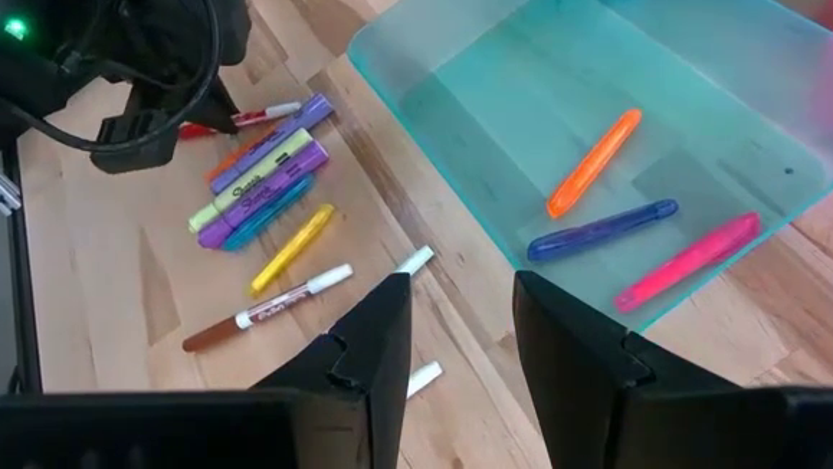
**how far do my fingers have to go to hit the teal bin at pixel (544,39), each way
I need it in mm. Return JSON. Positive means left and up and forward.**
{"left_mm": -79, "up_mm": 53, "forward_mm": 273}

**How deep is the blue marker at pixel (569,240) relative to the fingertips, in the gripper's pointing direction in mm? Return JSON.**
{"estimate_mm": 155}

**How much reach is still needed along the approach axis to get level with the orange marker at pixel (576,186) in mm? Return JSON.**
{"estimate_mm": 177}

